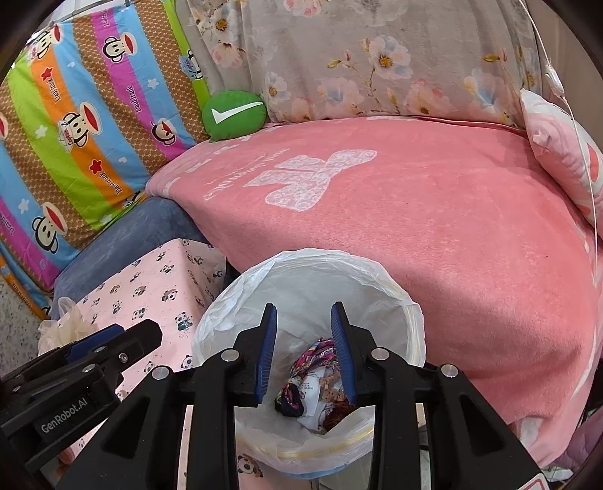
Compared with point (157,373), point (261,168) is farther from the lens by 19.8 inches.
Looking through the camera, point (307,237) is about 13.0 inches away.
Looking through the camera, point (372,374) is about 2.9 inches away.
From where the picture was taken, point (444,405) is about 2.1 inches away.
The z-distance from the camera to point (461,264) is 8.6 inches.
